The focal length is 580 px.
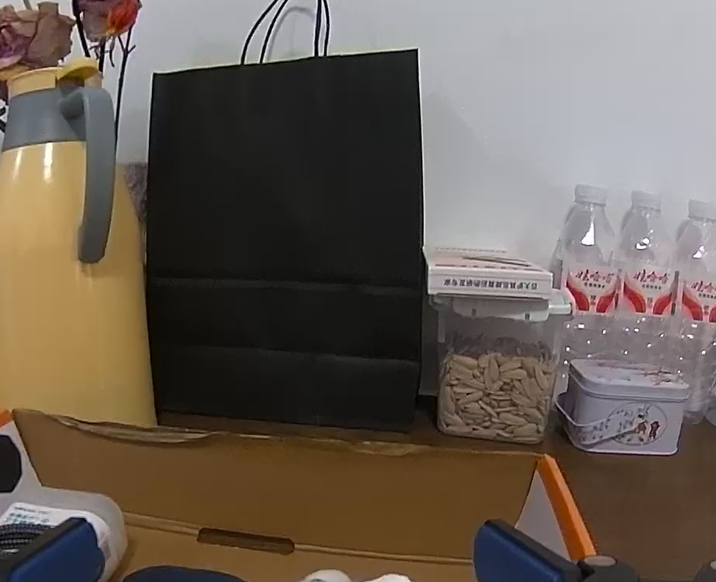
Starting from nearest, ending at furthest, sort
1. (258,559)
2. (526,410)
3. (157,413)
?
(258,559), (526,410), (157,413)

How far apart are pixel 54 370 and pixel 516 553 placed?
15.01 inches

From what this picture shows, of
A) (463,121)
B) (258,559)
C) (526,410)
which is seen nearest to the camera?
(258,559)

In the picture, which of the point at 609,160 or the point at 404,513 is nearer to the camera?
the point at 404,513

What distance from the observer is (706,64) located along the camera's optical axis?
51.9 cm

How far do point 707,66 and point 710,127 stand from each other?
0.228ft

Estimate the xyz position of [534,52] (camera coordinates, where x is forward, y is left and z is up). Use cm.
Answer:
(54.9, -18.6, 25.1)

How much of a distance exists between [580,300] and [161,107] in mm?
432

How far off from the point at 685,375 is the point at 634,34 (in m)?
0.356

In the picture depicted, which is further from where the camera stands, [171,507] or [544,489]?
[171,507]

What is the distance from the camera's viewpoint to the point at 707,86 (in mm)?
523

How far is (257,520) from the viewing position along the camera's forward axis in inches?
12.19

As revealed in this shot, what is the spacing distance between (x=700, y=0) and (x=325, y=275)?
52.8 centimetres

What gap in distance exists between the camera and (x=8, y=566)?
8.2 centimetres

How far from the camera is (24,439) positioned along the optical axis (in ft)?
1.054

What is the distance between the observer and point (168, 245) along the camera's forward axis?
520 millimetres

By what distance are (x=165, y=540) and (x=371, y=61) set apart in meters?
0.395

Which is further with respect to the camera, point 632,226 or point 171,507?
point 632,226

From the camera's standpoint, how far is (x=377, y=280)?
19.20 inches

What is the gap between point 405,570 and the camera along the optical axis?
0.289m

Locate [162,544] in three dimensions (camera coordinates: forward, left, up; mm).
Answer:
(300, 113, -146)

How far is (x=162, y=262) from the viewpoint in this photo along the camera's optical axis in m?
0.522

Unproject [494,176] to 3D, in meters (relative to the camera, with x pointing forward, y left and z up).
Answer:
(0.576, -0.140, 0.119)
